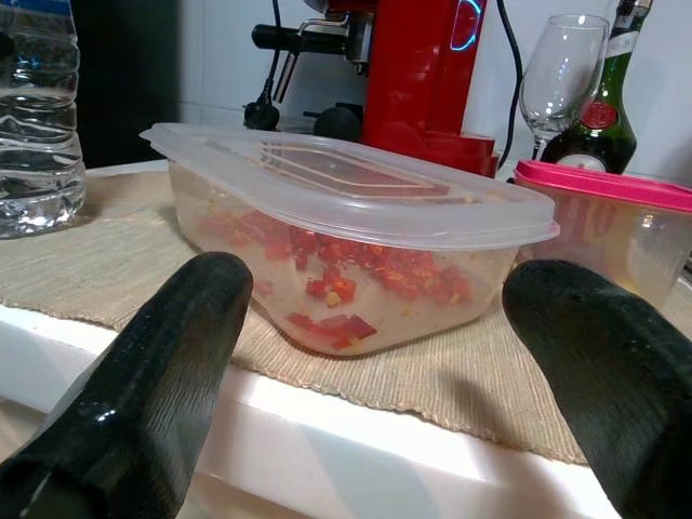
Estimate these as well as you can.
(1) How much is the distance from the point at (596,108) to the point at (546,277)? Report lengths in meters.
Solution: 0.481
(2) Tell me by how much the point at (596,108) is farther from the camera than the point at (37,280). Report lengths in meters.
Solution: 0.304
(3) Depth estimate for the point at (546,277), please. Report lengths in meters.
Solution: 0.086
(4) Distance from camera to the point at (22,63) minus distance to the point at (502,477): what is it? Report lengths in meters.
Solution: 0.072
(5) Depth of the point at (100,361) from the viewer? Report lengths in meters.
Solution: 0.062
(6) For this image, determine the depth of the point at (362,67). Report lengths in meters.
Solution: 0.510
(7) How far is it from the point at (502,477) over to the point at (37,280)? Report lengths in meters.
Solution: 0.177
